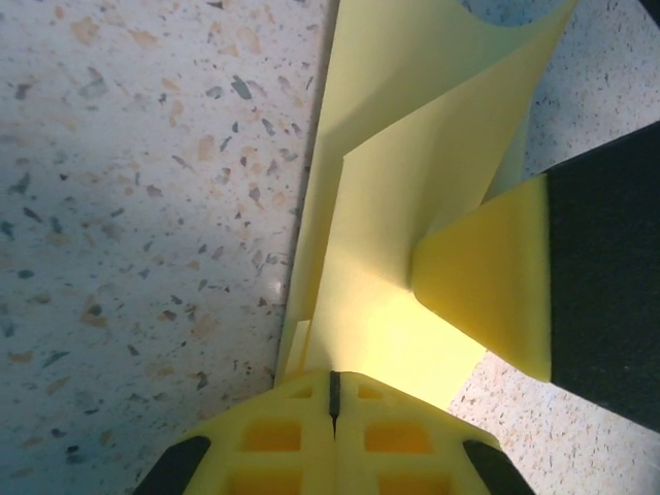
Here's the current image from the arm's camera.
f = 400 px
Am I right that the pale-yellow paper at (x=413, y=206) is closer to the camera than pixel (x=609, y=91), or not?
Yep.
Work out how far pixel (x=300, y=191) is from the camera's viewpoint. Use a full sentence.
The camera's distance to pixel (x=300, y=191) comes out to 9.4 centimetres.
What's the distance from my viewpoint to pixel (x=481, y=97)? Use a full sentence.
Pixel (x=481, y=97) has a depth from the camera of 12.3 centimetres.
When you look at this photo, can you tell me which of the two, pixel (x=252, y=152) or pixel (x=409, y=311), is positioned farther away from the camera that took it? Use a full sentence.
Looking at pixel (x=252, y=152) and pixel (x=409, y=311), the one further back is pixel (x=409, y=311).
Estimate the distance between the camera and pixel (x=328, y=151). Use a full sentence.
From the lens, pixel (x=328, y=151) is about 9.7 centimetres away.
